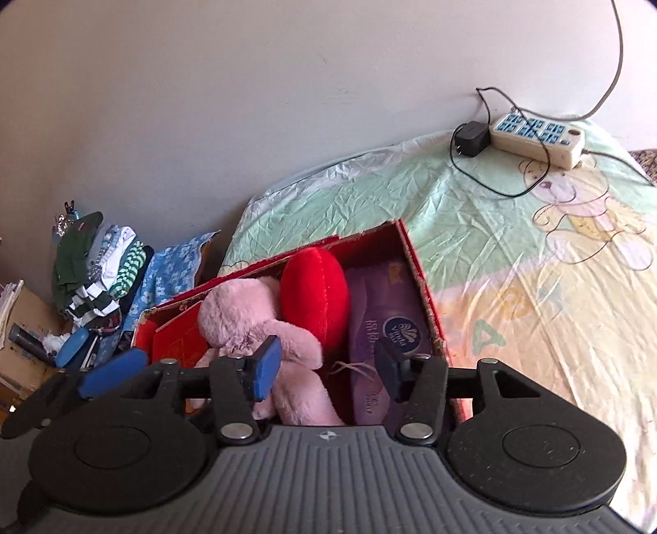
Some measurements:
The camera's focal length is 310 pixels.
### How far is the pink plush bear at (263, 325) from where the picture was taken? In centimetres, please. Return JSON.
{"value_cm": 20.0}

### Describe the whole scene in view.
A red box holding a pink plush toy, a red plush cushion and a purple package sits beside a bed covered with a pastel cartoon-print sheet. A white power strip with a black adapter plugged in rests on the bed near a plain wall, and a pile of folded fabric items is on the left. A dark gripper with blue parts reaches in from the bottom.

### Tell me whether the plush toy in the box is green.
No, the plush toy is pink.

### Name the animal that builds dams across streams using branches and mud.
The beaver

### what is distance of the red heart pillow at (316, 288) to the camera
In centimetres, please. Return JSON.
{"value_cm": 20.4}

